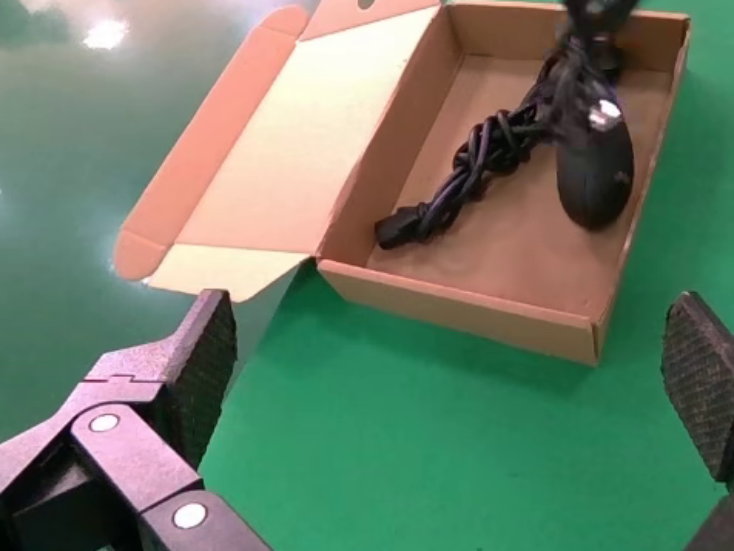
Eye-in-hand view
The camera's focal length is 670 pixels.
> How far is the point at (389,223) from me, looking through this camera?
It's roughly 475mm from the lens.
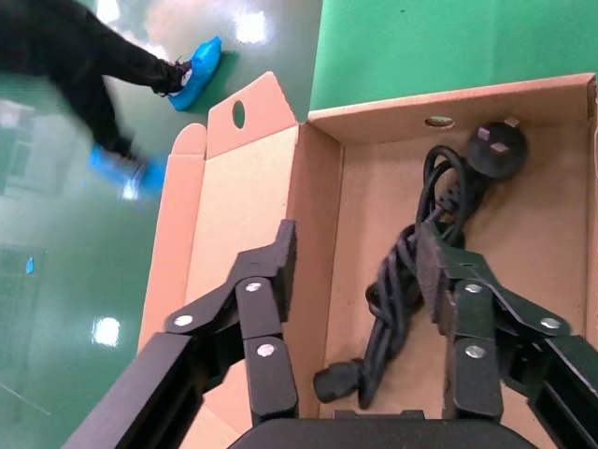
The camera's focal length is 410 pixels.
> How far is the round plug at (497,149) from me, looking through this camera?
It's roughly 231mm from the lens.
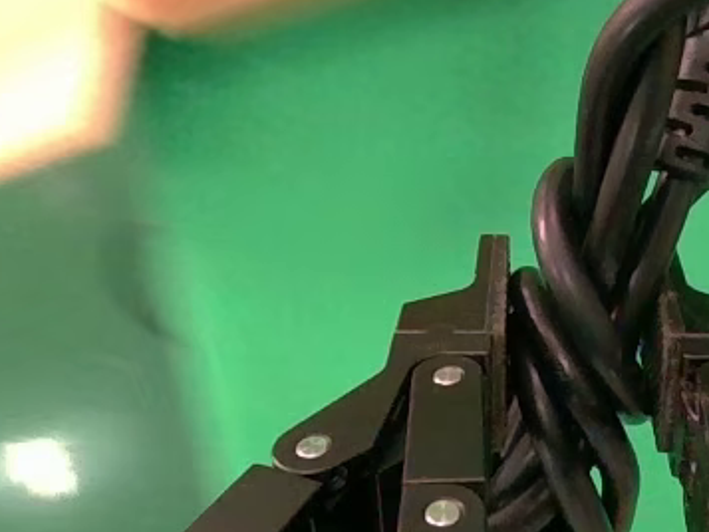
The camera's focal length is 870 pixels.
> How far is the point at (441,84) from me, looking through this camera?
It's roughly 390mm from the lens.
